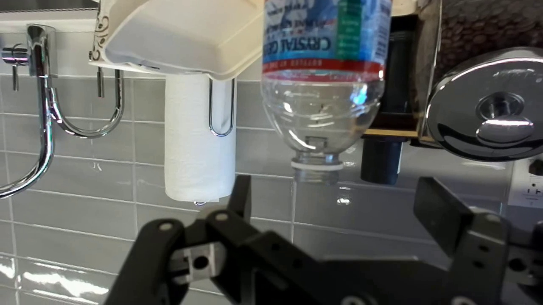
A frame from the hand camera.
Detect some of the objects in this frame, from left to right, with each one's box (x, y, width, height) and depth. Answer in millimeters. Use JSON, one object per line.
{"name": "chrome faucet", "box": [0, 24, 124, 175], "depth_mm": 702}
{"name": "white paper container", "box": [102, 0, 161, 80], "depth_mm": 456}
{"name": "white paper towel roll", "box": [165, 74, 71, 128], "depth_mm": 527}
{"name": "clear plastic water bottle", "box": [261, 0, 131, 184], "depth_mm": 140}
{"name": "coffee bean jar", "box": [412, 0, 131, 162], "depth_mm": 278}
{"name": "white power outlet", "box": [508, 158, 35, 50], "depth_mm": 564}

